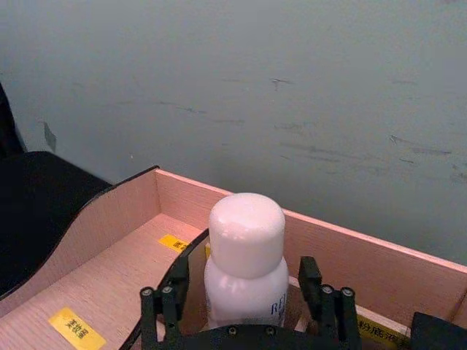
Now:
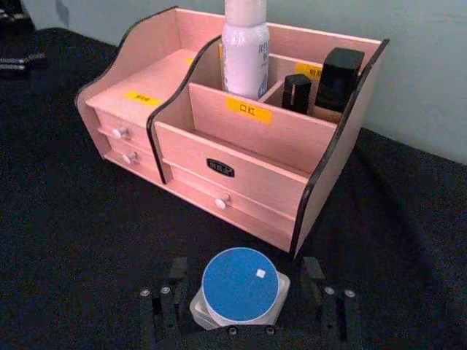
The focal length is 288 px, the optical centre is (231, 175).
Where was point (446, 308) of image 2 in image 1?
out of view
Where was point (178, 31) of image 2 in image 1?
[157, 194]
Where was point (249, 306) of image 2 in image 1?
out of view
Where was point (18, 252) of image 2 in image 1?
out of view
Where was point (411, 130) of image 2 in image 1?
out of view
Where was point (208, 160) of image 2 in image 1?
out of view
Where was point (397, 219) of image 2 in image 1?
out of view
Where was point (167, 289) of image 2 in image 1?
on the gripper
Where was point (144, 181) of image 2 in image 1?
out of view
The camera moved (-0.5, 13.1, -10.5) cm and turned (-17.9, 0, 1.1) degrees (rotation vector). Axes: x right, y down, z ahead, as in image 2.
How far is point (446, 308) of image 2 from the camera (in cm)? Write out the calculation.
In image 1: out of view, so can't triangulate
Estimated depth: about 23.0 cm
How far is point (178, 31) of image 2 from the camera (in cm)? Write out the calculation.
In image 1: (157, 194)
Lens distortion: small
Corrected for the turn = (157, 194) rotated by (17.9, 0, -1.1) degrees = (154, 104)
Parallax in y = 104 - 31 = 73 px
Pixels from centre = 104 - 175 = -71 px
Depth = (focal length * move down - pixels from centre * move ahead) / parallax = (288 * 13.1 - (-71) * (-10.5)) / 73 = (3772.8 - 745.5) / 73 = 3027.3 / 73 = 41.5 cm
